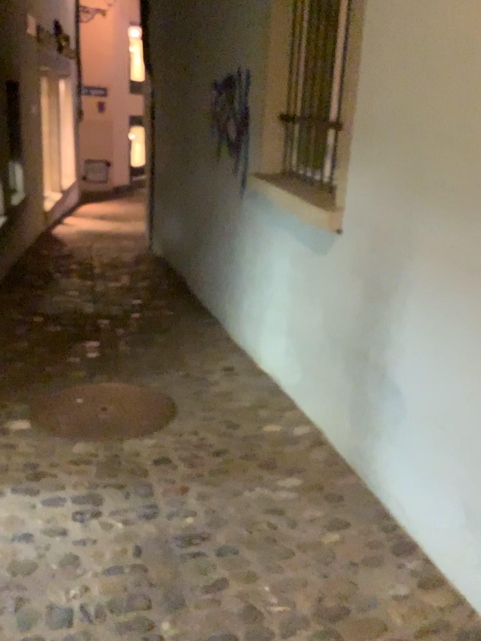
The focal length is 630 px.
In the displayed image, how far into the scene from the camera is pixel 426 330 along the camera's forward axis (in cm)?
205

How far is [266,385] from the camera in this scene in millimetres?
3500

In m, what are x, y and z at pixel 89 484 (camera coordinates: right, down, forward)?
(-0.58, 0.63, 2.45)

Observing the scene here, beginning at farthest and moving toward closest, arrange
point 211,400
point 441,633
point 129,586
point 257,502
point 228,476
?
point 211,400 → point 228,476 → point 257,502 → point 129,586 → point 441,633

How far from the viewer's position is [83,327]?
4359 millimetres

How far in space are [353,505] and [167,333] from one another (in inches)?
90.5

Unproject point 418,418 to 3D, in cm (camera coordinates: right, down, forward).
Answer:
(60, 33, 212)

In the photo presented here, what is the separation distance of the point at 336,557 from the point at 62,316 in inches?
122

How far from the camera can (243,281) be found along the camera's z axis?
4.22m

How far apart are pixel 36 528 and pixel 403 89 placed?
76.7 inches

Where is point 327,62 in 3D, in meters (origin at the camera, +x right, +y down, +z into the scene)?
(0.44, -1.31, 3.20)

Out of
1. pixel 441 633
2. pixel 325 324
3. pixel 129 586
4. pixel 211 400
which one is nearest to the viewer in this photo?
pixel 441 633

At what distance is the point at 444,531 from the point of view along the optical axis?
6.44ft

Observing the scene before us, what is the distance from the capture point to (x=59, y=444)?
2.76 m

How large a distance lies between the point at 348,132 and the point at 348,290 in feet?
2.12

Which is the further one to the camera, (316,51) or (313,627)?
(316,51)

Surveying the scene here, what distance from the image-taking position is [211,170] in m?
4.92

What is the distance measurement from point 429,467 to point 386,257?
763 mm

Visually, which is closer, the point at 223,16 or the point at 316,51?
the point at 316,51

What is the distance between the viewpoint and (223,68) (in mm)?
4561

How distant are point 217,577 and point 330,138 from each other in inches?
76.8

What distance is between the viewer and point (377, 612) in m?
1.81
